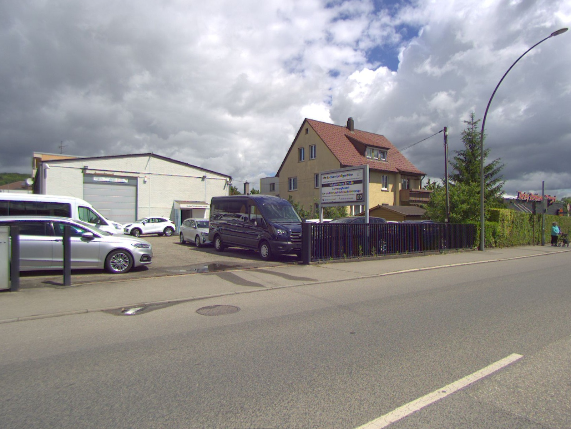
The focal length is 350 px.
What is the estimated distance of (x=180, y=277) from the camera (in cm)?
862

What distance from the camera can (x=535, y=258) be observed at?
597 inches

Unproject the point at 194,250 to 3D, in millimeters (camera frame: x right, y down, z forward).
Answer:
(-3891, 1456, 14814)

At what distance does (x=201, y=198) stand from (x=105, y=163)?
8.45m

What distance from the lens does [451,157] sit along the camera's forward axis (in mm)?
27736

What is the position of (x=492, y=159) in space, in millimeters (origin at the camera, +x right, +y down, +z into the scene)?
(15401, -3924, 27138)

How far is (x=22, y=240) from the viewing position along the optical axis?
832 cm

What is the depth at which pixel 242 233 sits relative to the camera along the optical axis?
13780 millimetres

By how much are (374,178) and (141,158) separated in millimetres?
21499

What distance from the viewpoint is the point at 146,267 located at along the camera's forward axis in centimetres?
994

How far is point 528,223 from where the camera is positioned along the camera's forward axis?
24353 millimetres

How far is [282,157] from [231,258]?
88.0 ft

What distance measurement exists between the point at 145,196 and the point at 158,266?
2017cm

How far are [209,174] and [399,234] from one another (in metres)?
21.1

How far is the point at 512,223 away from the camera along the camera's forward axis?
22435mm

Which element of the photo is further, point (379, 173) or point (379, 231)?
point (379, 173)

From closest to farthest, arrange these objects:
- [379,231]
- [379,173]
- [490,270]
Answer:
1. [490,270]
2. [379,231]
3. [379,173]

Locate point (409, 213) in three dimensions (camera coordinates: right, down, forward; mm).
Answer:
(8390, -31, 24296)

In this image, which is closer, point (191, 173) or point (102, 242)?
point (102, 242)

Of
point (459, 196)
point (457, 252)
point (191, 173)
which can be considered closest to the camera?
point (457, 252)

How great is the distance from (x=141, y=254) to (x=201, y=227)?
778cm

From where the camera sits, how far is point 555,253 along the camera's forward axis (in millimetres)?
17216
